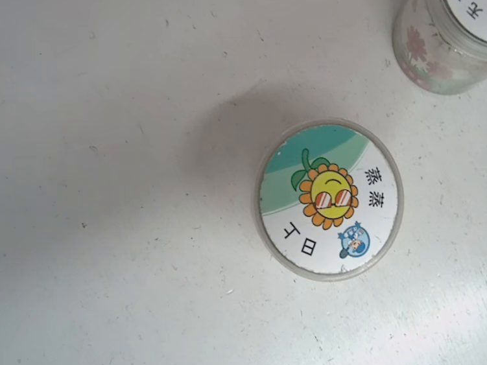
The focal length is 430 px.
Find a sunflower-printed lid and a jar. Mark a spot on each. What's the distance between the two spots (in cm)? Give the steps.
Sunflower-printed lid: at (331, 188), depth ≈ 23.9 cm
Jar: at (482, 10), depth ≈ 25.1 cm
Gap in the image plane ≈ 13.0 cm
Depth gap = 25.1 − 23.9 = 1.2 cm
Straight-line distance = √(gap in the image plane² + depth gap²) = √(13.0² + 1.2²) = 13.1 cm
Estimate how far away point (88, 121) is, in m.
0.298
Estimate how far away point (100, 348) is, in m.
0.287
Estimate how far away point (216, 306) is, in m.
0.297
